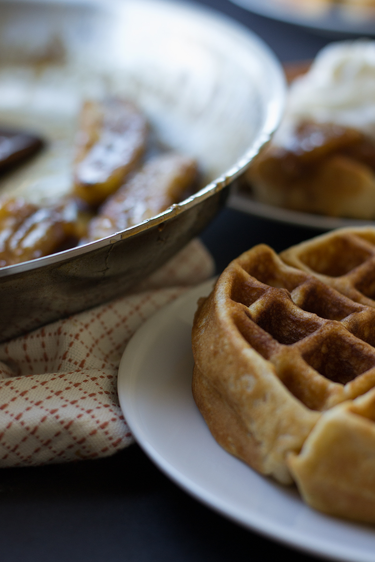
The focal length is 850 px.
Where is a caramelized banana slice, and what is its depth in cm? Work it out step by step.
Pixel: (146, 194)
Edge pixels: (88, 235), (194, 160)
Span in pixels = sqrt((194 - 88)**2 + (235 - 160)**2) = 130 px
Actual span ~ 7.0 cm
Distance = focal length * actual span / span in pixels = 850 * 7.0 / 130 = 45.8 cm
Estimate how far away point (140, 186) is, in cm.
46.6
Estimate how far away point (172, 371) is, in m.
0.365
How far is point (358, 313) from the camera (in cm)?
35.4
